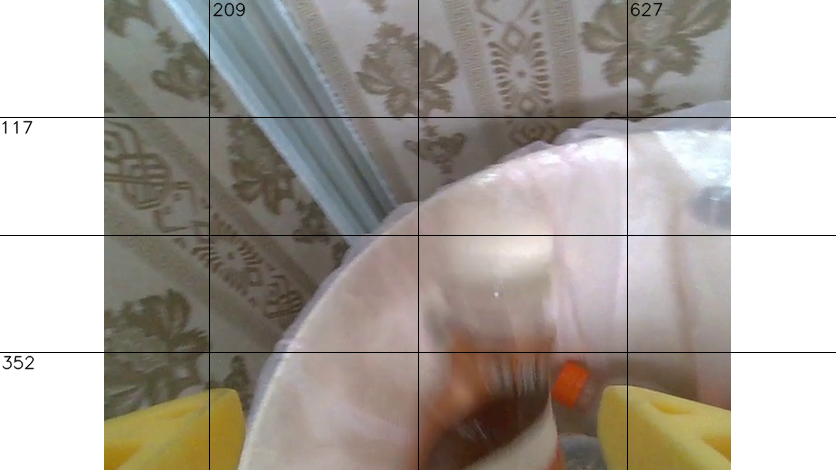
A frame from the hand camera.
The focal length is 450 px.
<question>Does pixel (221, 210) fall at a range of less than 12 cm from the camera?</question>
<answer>no</answer>
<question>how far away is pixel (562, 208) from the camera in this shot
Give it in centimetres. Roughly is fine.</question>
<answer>22 cm</answer>
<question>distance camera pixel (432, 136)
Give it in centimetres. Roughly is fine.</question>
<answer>33 cm</answer>
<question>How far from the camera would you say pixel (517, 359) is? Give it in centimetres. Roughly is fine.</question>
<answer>28 cm</answer>
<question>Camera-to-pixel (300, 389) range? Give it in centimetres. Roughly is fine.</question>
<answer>18 cm</answer>
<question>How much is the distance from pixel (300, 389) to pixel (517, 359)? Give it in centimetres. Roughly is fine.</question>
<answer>15 cm</answer>
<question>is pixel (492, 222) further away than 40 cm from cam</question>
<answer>no</answer>
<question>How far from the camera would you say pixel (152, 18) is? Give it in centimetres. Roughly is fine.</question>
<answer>23 cm</answer>
